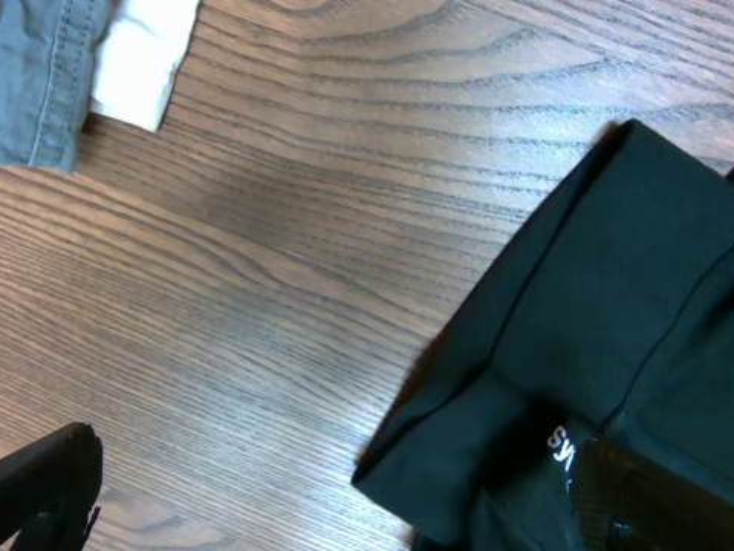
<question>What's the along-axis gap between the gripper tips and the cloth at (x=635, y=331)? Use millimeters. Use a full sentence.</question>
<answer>Counting only the direction the gripper points, the cloth at (x=635, y=331) is ahead of the jaw tips by 106mm.</answer>
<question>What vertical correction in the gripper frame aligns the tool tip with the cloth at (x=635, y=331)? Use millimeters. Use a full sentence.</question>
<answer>For the arm to point straight at the cloth at (x=635, y=331), its up/down shift in the tool frame is 40mm down.</answer>
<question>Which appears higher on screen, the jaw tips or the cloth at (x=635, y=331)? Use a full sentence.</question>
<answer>The cloth at (x=635, y=331) is higher in the photo.</answer>
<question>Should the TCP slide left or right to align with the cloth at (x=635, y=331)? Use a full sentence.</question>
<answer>In this image, the cloth at (x=635, y=331) sits on the gripper's right.</answer>
